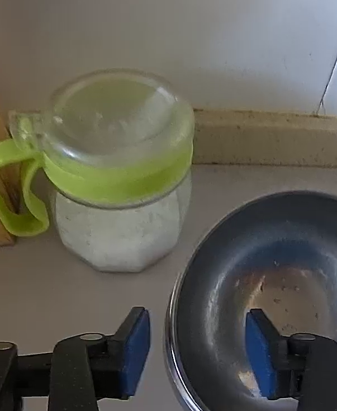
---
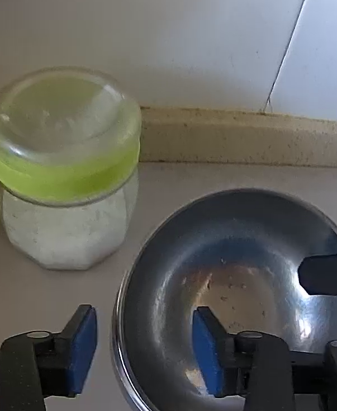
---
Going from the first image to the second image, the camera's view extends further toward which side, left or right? right
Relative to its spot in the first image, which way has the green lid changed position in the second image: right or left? left
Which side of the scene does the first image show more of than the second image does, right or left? left
